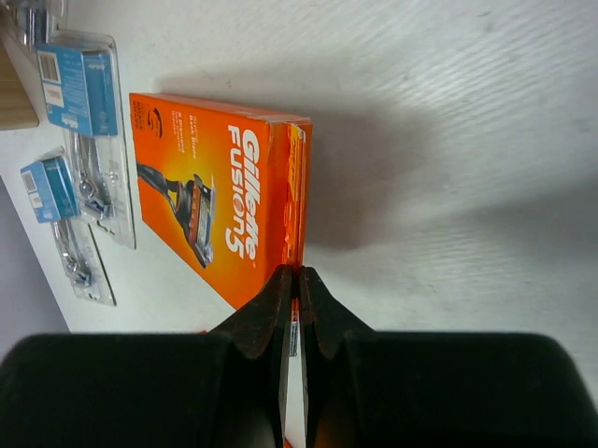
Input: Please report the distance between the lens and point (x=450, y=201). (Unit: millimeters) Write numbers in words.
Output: one hundred seventy-one millimetres
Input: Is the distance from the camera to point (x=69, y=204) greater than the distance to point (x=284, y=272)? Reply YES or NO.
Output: YES
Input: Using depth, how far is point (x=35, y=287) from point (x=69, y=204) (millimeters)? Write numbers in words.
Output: two hundred eighty-eight millimetres
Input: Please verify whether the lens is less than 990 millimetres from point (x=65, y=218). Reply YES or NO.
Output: YES
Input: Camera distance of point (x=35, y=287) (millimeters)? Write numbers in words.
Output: six hundred six millimetres
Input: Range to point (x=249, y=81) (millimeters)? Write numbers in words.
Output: two hundred twenty-two millimetres
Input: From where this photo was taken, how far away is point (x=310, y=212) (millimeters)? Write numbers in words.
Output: two hundred twenty-three millimetres
